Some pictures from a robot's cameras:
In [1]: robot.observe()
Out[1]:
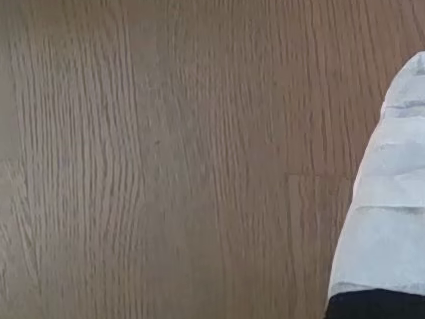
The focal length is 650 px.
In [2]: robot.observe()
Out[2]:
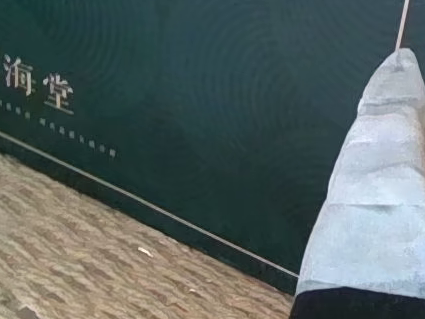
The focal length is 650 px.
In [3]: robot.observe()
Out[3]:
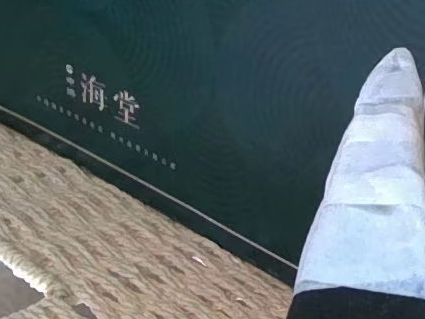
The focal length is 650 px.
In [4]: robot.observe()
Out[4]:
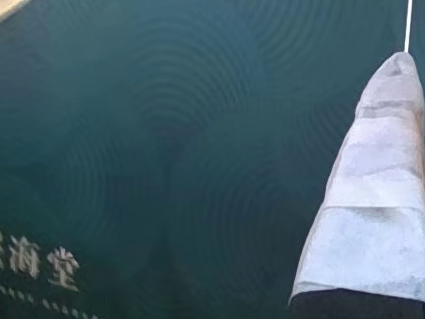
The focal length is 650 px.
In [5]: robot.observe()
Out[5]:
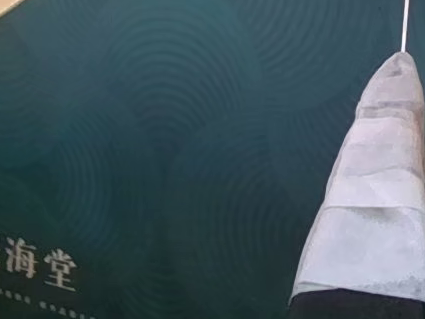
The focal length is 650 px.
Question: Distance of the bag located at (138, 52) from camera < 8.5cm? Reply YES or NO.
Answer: NO

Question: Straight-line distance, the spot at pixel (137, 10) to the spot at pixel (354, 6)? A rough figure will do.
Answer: approx. 7cm

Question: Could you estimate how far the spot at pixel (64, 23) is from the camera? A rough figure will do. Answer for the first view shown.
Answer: approx. 61cm

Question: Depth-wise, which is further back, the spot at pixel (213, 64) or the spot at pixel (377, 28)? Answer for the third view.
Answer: the spot at pixel (213, 64)

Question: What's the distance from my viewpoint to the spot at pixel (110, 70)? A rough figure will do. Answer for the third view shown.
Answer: approx. 23cm

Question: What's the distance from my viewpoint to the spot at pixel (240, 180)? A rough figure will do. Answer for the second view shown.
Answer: approx. 21cm

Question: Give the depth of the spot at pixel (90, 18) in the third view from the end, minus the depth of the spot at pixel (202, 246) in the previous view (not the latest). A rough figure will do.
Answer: 3cm

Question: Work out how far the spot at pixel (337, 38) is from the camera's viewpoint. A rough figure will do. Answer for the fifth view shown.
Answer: approx. 16cm

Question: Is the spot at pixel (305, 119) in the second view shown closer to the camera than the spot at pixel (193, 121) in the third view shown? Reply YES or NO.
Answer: YES

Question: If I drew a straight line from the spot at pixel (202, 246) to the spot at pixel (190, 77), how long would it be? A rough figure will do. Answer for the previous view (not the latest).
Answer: approx. 5cm

